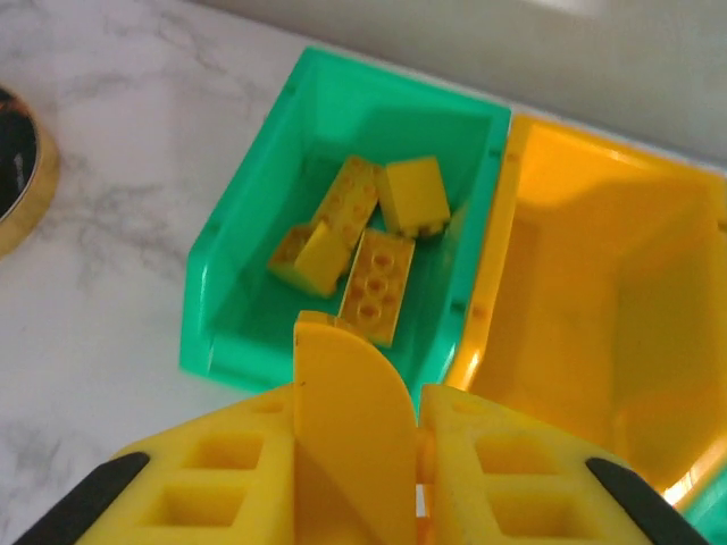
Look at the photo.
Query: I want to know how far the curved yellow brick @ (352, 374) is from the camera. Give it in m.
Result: Its depth is about 0.070 m.
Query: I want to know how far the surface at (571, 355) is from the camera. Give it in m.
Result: Its depth is about 0.266 m.
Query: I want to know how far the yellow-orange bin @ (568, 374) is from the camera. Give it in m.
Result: Its depth is about 0.261 m.
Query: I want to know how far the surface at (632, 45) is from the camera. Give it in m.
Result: Its depth is about 0.310 m.
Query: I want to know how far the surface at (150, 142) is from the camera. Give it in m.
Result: Its depth is about 0.305 m.
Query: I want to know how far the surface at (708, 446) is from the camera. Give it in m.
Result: Its depth is about 0.189 m.
